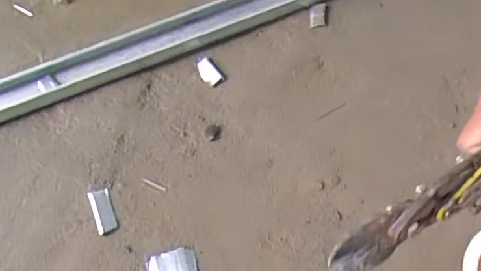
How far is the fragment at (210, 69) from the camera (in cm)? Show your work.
Endpoints: (198, 59), (218, 84)
Actual size ≈ 4.0 cm
Size in the image = √((218 − 198)² + (84 − 59)²) = 32 px
Focal length ≈ 490 px
Distance from the camera = focal length × actual size / size in the image = 490 × 4.0 / 32 = 61.2 cm
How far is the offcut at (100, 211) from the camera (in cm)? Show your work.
Endpoints: (96, 190), (108, 233)
Actual size ≈ 4.8 cm
Size in the image = √((108 − 96)² + (233 − 190)²) = 45 px
Distance from the camera = focal length × actual size / size in the image = 490 × 4.8 / 45 = 52.3 cm
